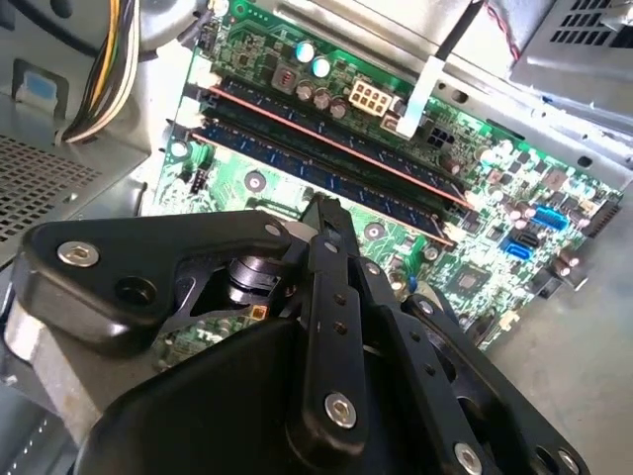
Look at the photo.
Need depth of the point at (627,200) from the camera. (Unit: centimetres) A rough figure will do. That's 22 centimetres.
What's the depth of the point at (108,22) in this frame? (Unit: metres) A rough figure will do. Roughly 0.19 metres from the viewpoint.
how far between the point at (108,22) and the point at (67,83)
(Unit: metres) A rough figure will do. Estimated: 0.04 metres.
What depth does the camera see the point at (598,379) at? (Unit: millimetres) The depth is 201 millimetres.
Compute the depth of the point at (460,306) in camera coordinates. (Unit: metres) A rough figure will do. Maybe 0.26 metres.
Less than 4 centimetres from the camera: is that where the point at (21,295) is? No.
